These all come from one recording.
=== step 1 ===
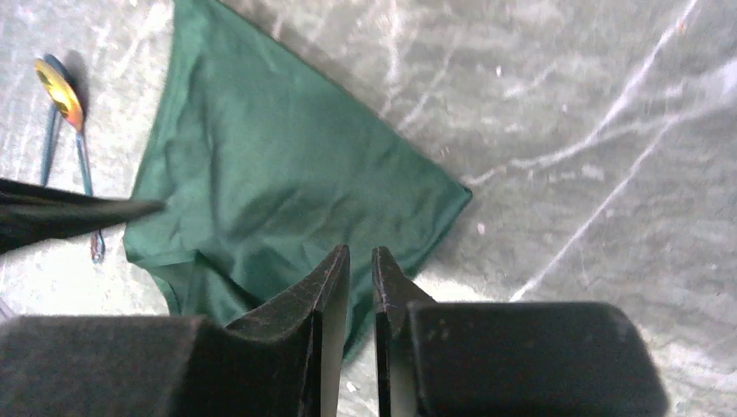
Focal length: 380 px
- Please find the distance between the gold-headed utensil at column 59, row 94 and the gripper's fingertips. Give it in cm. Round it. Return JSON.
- {"answer_cm": 40}
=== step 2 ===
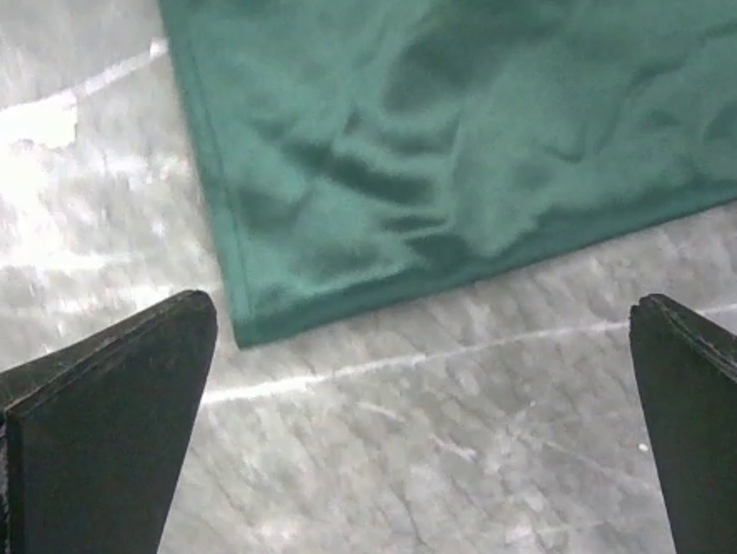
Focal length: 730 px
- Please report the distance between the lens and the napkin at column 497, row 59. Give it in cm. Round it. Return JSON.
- {"answer_cm": 26}
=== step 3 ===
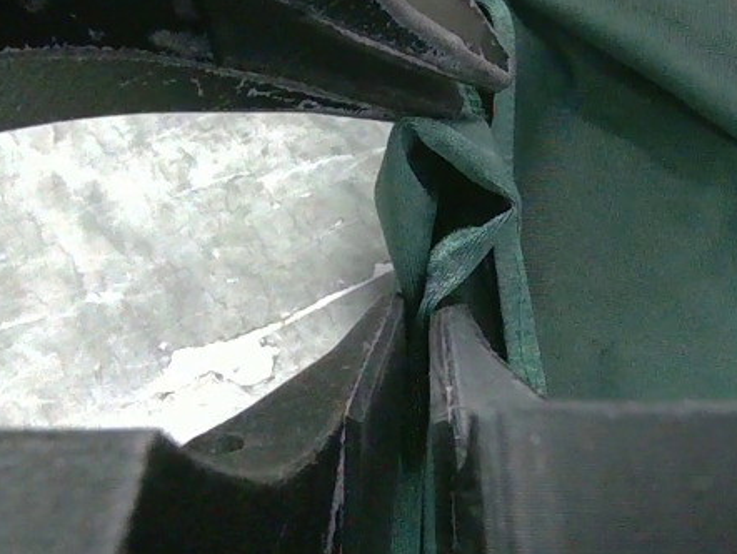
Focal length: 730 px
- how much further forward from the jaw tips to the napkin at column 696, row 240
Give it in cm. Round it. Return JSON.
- {"answer_cm": 3}
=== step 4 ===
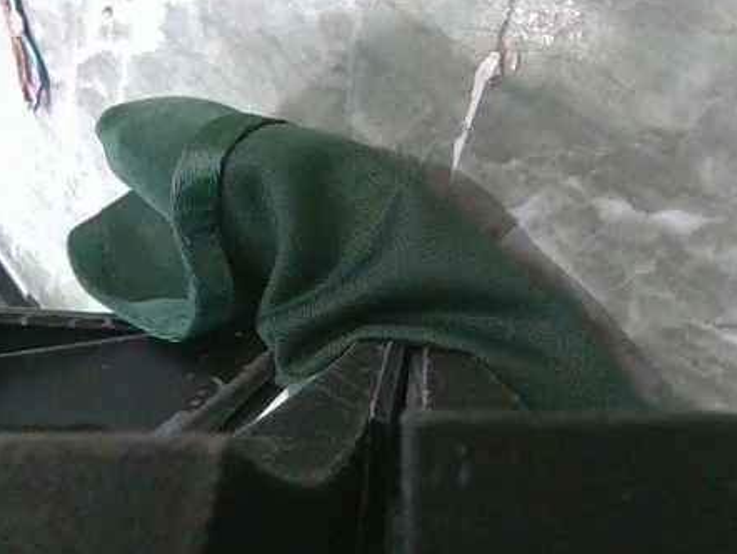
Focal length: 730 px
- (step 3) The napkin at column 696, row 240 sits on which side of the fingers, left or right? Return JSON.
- {"answer": "right"}
